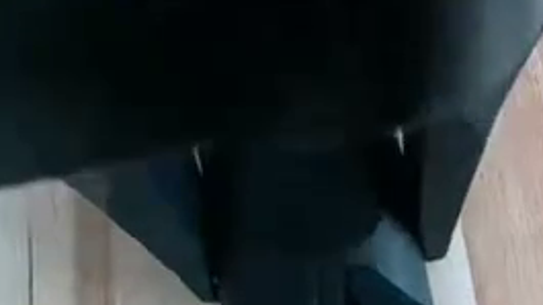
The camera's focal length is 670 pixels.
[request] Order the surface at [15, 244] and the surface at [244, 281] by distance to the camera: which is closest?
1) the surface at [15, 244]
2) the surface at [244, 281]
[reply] 2
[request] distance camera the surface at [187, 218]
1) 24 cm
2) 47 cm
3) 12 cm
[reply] 3
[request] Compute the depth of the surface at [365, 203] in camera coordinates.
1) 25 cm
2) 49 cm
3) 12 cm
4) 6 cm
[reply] 3
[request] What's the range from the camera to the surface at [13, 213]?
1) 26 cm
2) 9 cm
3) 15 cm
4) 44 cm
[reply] 3
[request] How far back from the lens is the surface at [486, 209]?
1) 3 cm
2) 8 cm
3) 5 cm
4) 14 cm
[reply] 4
